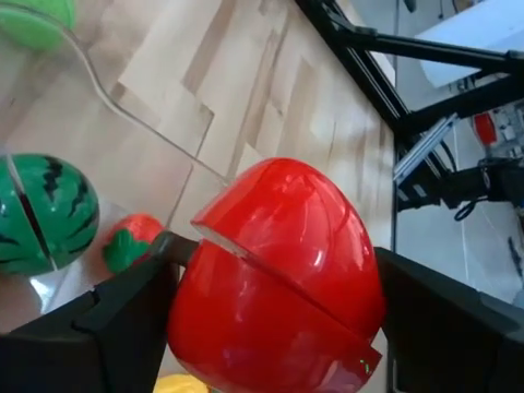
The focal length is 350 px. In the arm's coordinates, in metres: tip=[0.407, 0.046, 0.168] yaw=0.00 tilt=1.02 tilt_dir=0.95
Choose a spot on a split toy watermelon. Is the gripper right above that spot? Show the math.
Split toy watermelon: pixel (26, 213)
Spot straight below the gripper: (273, 261)
Error right in the picture ≈ -0.052 m
Error up in the picture ≈ 0.032 m
Picture right, in the arm's axes = (cos(yaw), sin(yaw)) = (cos(0.00), sin(0.00)) = (1.000, 0.000)
Picture up, in the arm's axes = (-sin(yaw), cos(yaw)) = (0.000, 1.000)
Move = error right * picture right + error up * picture up = -0.052 * (1.000, 0.000) + 0.032 * (0.000, 1.000) = (-0.052, 0.032) m
Target = tip + move = (0.407, 0.046) + (-0.052, 0.032) = (0.355, 0.078) m
Distance to move = sqrt((-0.052)^2 + 0.032^2) = 0.061 m
Lined up (within 0.02 m)? 0.061 >= 0.02, so no
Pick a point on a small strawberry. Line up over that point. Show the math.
Small strawberry: pixel (131, 237)
Spot straight below the gripper: (273, 261)
Error right in the picture ≈ 0.005 m (measured parallel to the ground, though from here the point appears left of the landing spot)
Error up in the picture ≈ 0.035 m
Picture right, in the arm's axes = (cos(yaw), sin(yaw)) = (cos(0.00), sin(0.00)) = (1.000, 0.000)
Picture up, in the arm's axes = (-sin(yaw), cos(yaw)) = (0.000, 1.000)
Move = error right * picture right + error up * picture up = 0.005 * (1.000, 0.000) + 0.035 * (0.000, 1.000) = (0.005, 0.035) m
Target = tip + move = (0.407, 0.046) + (0.005, 0.035) = (0.412, 0.081) m
Distance to move = sqrt(0.005^2 + 0.035^2) = 0.035 m
Lined up before the move (within 0.02 m)? 0.035 >= 0.02, so no
